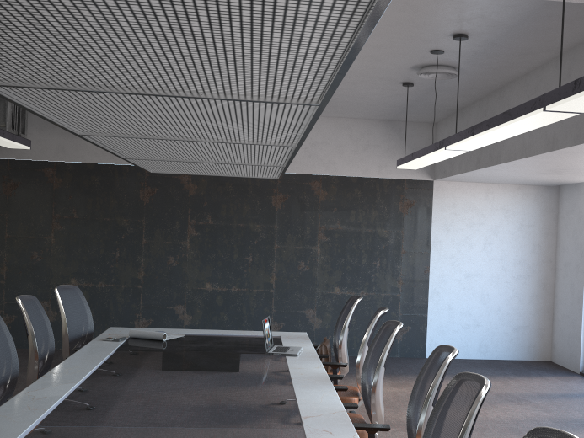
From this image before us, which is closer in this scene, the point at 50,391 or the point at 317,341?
the point at 50,391

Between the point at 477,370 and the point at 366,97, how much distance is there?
3.89 metres

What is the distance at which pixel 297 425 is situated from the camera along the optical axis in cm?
391

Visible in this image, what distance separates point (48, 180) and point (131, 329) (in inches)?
169

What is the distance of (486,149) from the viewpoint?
819 centimetres

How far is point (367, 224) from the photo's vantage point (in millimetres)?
10515

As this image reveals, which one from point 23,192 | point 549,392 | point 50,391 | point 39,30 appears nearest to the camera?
point 39,30

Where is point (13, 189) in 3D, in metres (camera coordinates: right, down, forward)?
(-3.72, -0.38, 10.27)

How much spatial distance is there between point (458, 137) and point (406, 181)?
5125 millimetres

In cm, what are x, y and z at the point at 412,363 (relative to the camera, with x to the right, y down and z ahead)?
(164, 197, 1007)

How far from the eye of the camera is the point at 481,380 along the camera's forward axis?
322 centimetres

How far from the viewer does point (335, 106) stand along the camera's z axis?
31.4ft

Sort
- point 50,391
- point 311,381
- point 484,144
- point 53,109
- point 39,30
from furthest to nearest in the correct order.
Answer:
point 484,144, point 311,381, point 50,391, point 53,109, point 39,30

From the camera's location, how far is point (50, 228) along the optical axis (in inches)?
405

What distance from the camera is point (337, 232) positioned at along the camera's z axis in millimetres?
10487

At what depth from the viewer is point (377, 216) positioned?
10.5 metres

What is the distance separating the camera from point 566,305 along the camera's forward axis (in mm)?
10182

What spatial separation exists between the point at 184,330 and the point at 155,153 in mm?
2099

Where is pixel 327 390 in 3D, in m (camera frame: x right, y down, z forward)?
(0.23, 1.11, 4.78)

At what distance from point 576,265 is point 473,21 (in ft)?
18.3

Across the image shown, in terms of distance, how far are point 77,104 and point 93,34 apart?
4.69 ft

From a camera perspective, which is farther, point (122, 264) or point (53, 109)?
point (122, 264)

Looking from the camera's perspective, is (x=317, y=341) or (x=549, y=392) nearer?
(x=549, y=392)
